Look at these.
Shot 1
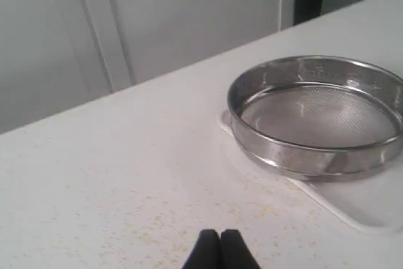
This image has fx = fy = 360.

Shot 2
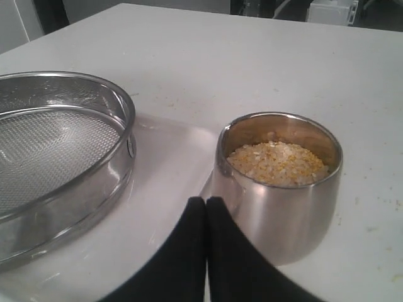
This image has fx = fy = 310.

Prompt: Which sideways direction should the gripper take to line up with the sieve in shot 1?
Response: right

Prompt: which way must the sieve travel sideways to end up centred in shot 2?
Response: right

